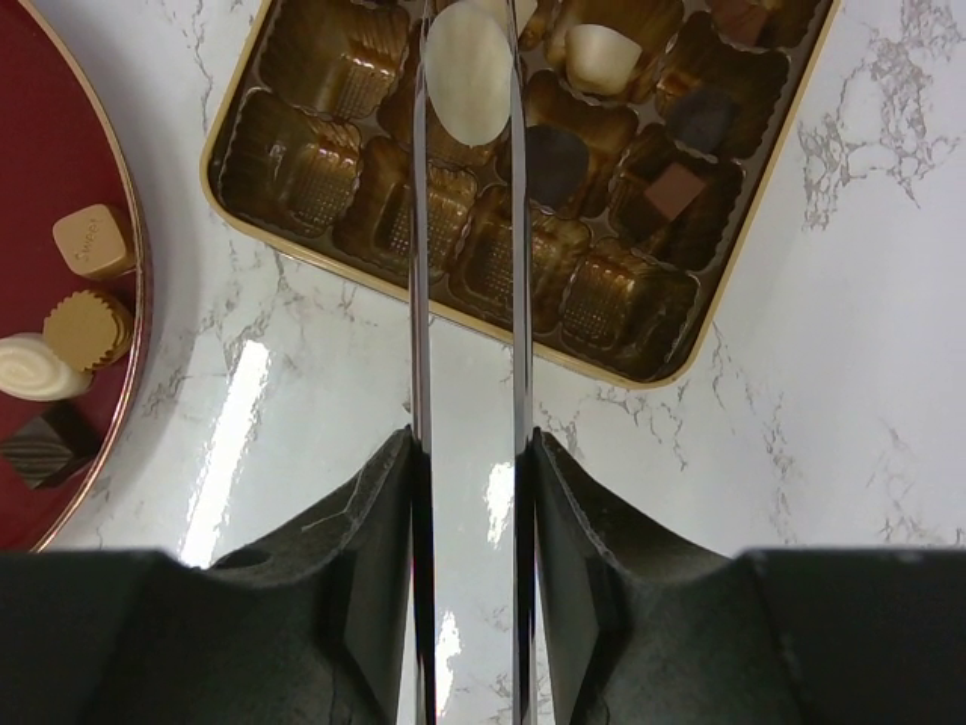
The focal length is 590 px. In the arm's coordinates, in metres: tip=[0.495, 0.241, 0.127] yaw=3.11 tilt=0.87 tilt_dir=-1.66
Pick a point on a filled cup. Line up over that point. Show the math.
Filled cup: pixel (612, 52)
Going straight down, the gripper lands at: (456, 411)
Error right in the picture ~ 0.057 m
Error up in the picture ~ 0.136 m
Picture right, in the arm's axes = (cos(yaw), sin(yaw)) = (cos(3.11), sin(3.11)) = (-1.000, 0.032)
Picture up, in the arm's axes = (-sin(yaw), cos(yaw)) = (-0.032, -1.000)
Move = error right * picture right + error up * picture up = 0.057 * (-1.000, 0.032) + 0.136 * (-0.032, -1.000) = (-0.061, -0.134) m
Target = tip + move = (0.495, 0.241) + (-0.061, -0.134) = (0.434, 0.107) m
Distance to move = sqrt((-0.061)**2 + (-0.134)**2) = 0.147 m
Lined up already (within 0.02 m)? 0.147 >= 0.02, so no
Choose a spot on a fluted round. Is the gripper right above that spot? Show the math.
Fluted round: pixel (89, 323)
Going straight down, the gripper lands at: (456, 411)
Error right in the picture ~ -0.141 m
Error up in the picture ~ 0.037 m
Picture right, in the arm's axes = (cos(yaw), sin(yaw)) = (cos(3.11), sin(3.11)) = (-1.000, 0.032)
Picture up, in the arm's axes = (-sin(yaw), cos(yaw)) = (-0.032, -1.000)
Move = error right * picture right + error up * picture up = -0.141 * (-1.000, 0.032) + 0.037 * (-0.032, -1.000) = (0.140, -0.042) m
Target = tip + move = (0.495, 0.241) + (0.140, -0.042) = (0.635, 0.199) m
Distance to move = sqrt(0.140**2 + (-0.042)**2) = 0.146 m
Lined up (within 0.02 m)? 0.146 >= 0.02, so no
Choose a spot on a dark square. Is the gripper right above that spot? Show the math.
Dark square: pixel (44, 444)
Going straight down, the gripper lands at: (456, 411)
Error right in the picture ~ -0.163 m
Error up in the picture ~ -0.010 m
Picture right, in the arm's axes = (cos(yaw), sin(yaw)) = (cos(3.11), sin(3.11)) = (-1.000, 0.032)
Picture up, in the arm's axes = (-sin(yaw), cos(yaw)) = (-0.032, -1.000)
Move = error right * picture right + error up * picture up = -0.163 * (-1.000, 0.032) + (-0.010) * (-0.032, -1.000) = (0.163, 0.005) m
Target = tip + move = (0.495, 0.241) + (0.163, 0.005) = (0.658, 0.246) m
Distance to move = sqrt(0.163**2 + 0.005**2) = 0.163 m
Lined up (within 0.02 m)? 0.163 >= 0.02, so no
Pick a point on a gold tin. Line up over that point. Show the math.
Gold tin: pixel (310, 144)
Going straight down, the gripper lands at: (456, 411)
Error right in the picture ~ -0.060 m
Error up in the picture ~ 0.110 m
Picture right, in the arm's axes = (cos(yaw), sin(yaw)) = (cos(3.11), sin(3.11)) = (-1.000, 0.032)
Picture up, in the arm's axes = (-sin(yaw), cos(yaw)) = (-0.032, -1.000)
Move = error right * picture right + error up * picture up = -0.060 * (-1.000, 0.032) + 0.110 * (-0.032, -1.000) = (0.056, -0.112) m
Target = tip + move = (0.495, 0.241) + (0.056, -0.112) = (0.551, 0.129) m
Distance to move = sqrt(0.056**2 + (-0.112)**2) = 0.125 m
Lined up already (within 0.02 m)? 0.125 >= 0.02, so no
